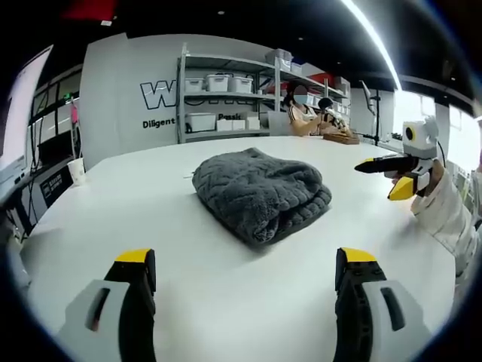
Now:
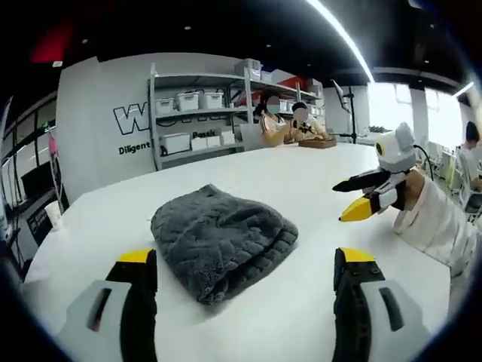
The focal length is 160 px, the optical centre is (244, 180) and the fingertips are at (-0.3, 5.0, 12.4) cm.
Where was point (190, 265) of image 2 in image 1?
[247, 200]
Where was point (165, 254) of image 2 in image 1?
[213, 197]
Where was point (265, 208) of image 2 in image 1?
[309, 166]
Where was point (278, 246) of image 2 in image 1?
[317, 201]
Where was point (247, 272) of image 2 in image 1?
[292, 218]
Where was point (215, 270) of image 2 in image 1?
[273, 205]
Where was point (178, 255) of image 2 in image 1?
[232, 193]
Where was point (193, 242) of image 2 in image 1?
[247, 184]
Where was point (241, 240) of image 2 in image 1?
[291, 187]
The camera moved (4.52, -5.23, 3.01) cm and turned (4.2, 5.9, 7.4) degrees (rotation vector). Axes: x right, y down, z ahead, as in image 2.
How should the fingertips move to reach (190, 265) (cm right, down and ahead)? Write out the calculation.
In image 1: (247, 200)
Lens distortion: too large to triangulate
Depth ≈ 14.0 cm
Right of the camera ≈ -5.5 cm
Down from the camera ≈ 8.7 cm
Offset = (right, down, depth) - fingertips = (-5.5, 8.7, 14.0) - (-0.3, 5.0, 12.4) = (-5.2, 3.7, 1.6) cm
Would the fingertips close on that exact spot? no
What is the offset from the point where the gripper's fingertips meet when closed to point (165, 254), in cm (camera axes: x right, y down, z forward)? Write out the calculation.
In image 1: (213, 197)
Lens distortion: too large to triangulate
Depth ≈ 17.4 cm
Right of the camera ≈ -10.3 cm
Down from the camera ≈ 9.7 cm
Offset = (right, down, depth) - fingertips = (-10.3, 9.7, 17.4) - (-0.3, 5.0, 12.4) = (-10.0, 4.7, 5.0) cm
Would the fingertips close on that exact spot? no
